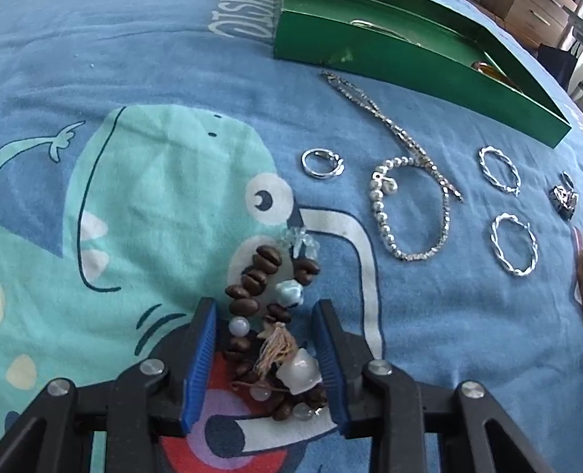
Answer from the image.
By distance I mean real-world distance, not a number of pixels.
A straight line from point (437, 464) to point (98, 10) would be 393 mm long.
Ranking point (390, 341) and point (98, 10) by depth, the farther comes out as point (98, 10).
The z-distance from the camera to point (120, 258) is 112 mm.
The range from the camera to point (98, 154) is 127 mm.
Point (390, 341) and point (120, 258) sit about 113 mm from each other.
Relative to the camera, point (477, 395) sits at a depth of 67 mm.
Between point (457, 395) and point (437, 464), the one lying at greater depth is point (437, 464).
